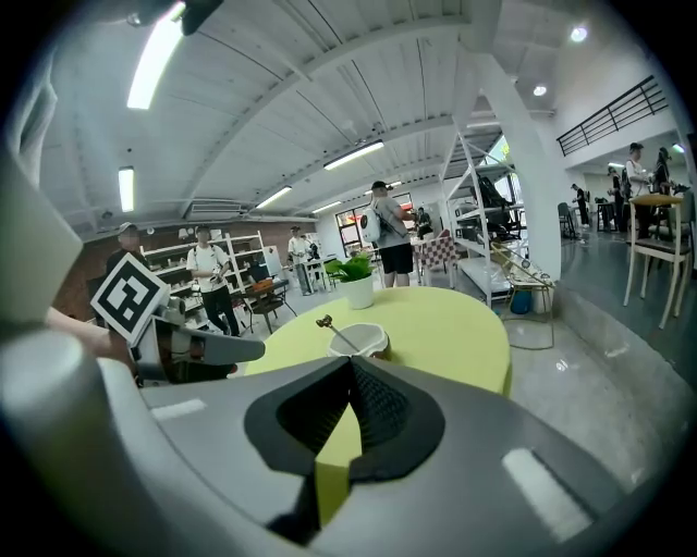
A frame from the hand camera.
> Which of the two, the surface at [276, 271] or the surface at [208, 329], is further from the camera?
surface at [276, 271]
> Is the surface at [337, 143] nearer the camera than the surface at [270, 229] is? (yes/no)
Yes
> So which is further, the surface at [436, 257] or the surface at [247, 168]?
surface at [247, 168]
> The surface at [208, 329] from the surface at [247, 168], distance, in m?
3.17
